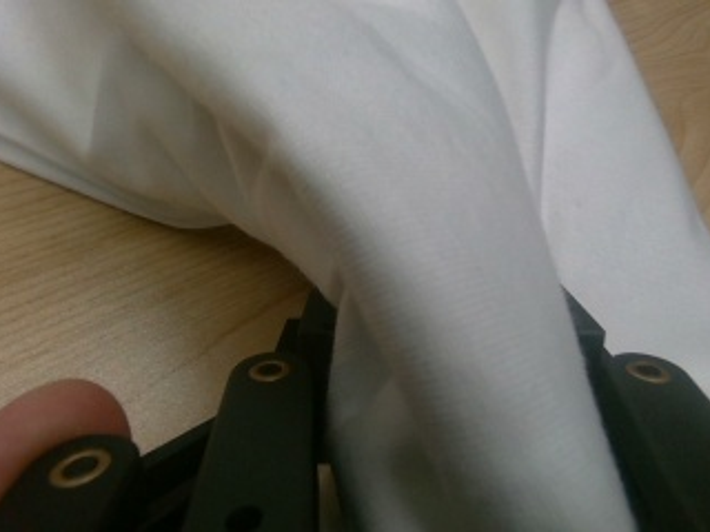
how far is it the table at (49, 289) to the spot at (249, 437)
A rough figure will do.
7 cm.
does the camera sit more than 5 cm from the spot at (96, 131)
Yes.
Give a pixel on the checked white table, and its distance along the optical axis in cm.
No checked white table visible.
